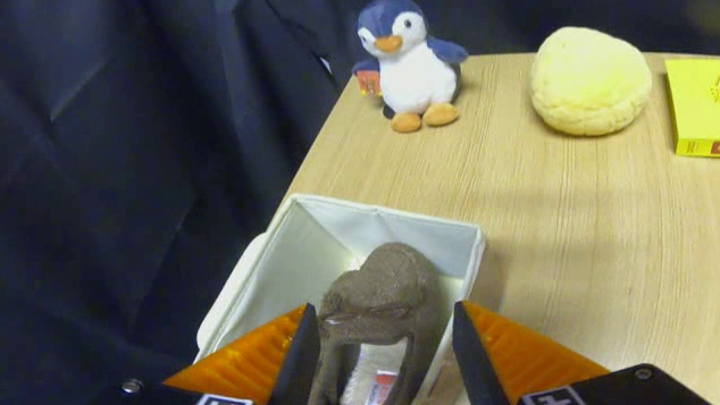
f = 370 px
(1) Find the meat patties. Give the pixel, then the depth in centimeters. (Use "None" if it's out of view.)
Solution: None
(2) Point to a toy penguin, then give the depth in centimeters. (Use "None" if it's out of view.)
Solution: [409, 78], 51.8 centimeters
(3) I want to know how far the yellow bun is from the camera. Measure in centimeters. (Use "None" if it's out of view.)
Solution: The depth is 36.0 centimeters.
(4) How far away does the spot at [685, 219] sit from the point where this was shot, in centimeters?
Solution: Approximately 31.5 centimeters.
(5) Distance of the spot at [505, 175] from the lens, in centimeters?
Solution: Roughly 46.7 centimeters from the viewpoint.
